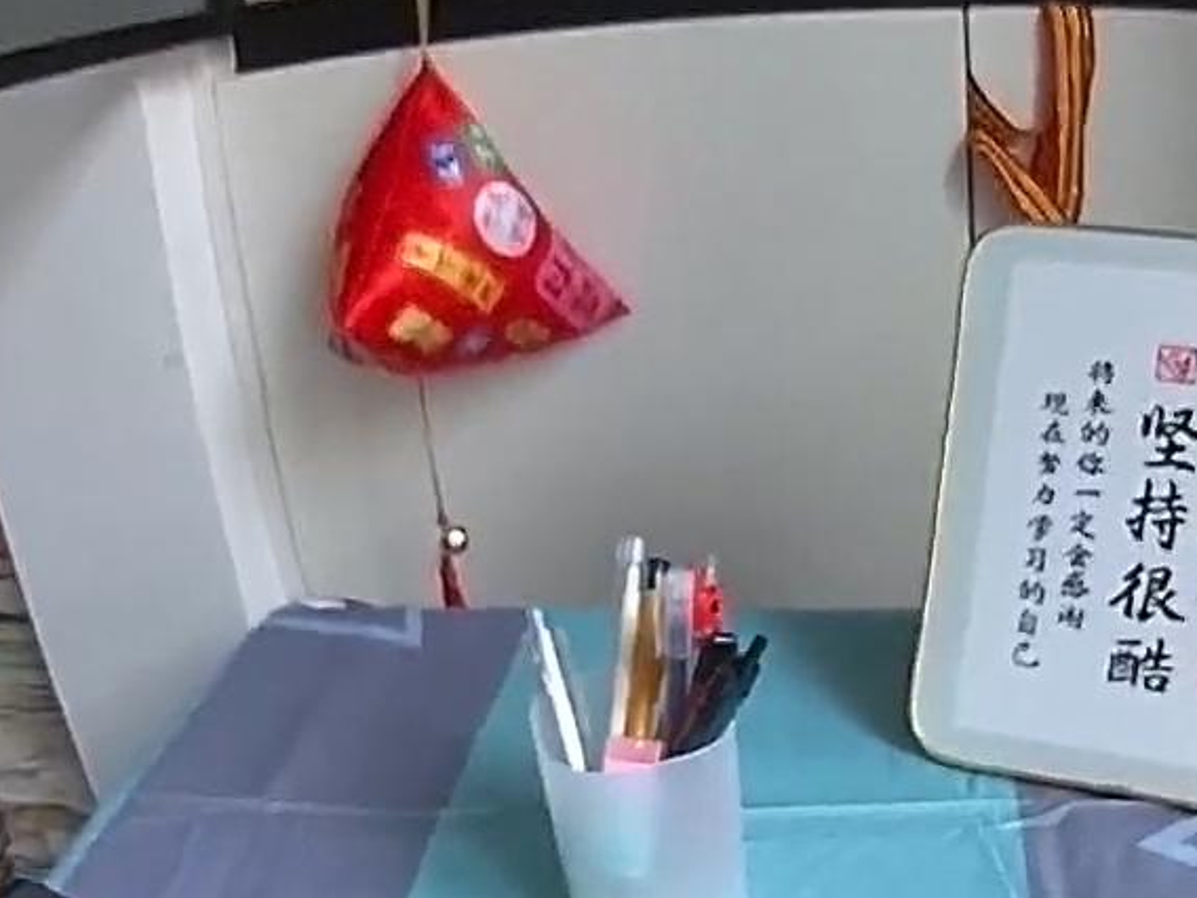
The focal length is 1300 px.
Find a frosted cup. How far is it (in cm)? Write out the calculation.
Location: (656, 835)
Endpoints: (556, 841), (743, 827)
Span in the image = sqrt((743 - 556)**2 + (841 - 827)**2) = 188 px
True span ~ 6.6 cm
Distance from the camera = focal length * true span / span in the image = 1300 * 6.6 / 188 = 45.6 cm
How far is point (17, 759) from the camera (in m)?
1.155
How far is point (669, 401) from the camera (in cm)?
88.2
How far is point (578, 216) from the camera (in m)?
0.827
